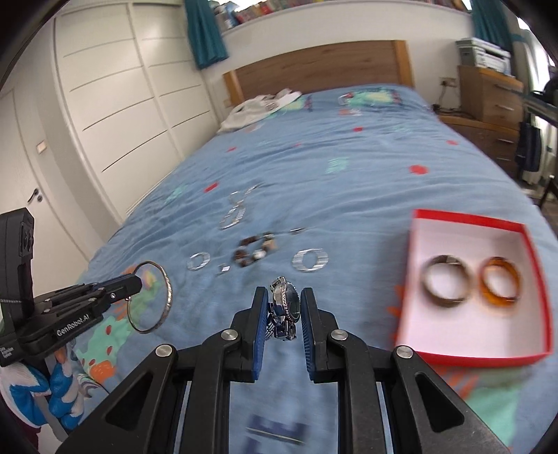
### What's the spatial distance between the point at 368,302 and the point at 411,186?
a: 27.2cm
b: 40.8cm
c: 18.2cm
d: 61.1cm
a

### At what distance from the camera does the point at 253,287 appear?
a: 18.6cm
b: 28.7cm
b

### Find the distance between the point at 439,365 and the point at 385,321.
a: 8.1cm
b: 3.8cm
a

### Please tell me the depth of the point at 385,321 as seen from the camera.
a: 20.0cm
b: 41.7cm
a

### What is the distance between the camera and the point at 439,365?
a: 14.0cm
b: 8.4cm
a

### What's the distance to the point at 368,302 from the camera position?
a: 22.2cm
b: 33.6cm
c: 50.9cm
a

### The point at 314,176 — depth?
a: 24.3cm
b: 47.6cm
b

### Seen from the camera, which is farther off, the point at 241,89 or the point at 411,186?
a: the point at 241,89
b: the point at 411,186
a

